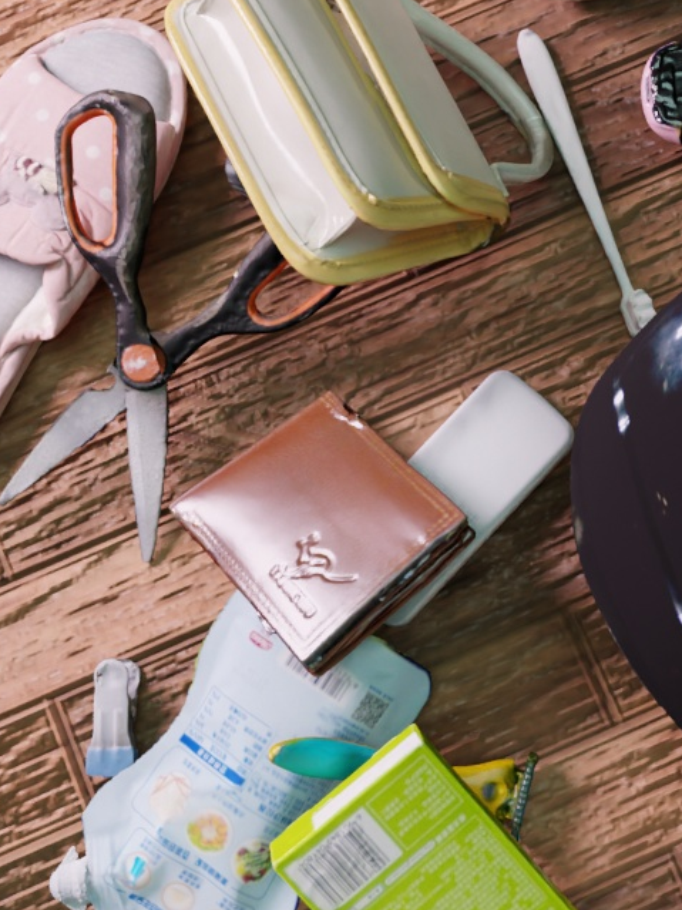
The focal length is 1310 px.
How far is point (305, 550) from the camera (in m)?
0.60
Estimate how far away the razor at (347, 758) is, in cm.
60.1
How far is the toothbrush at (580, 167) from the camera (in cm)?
67.1
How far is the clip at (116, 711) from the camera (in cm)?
63.6
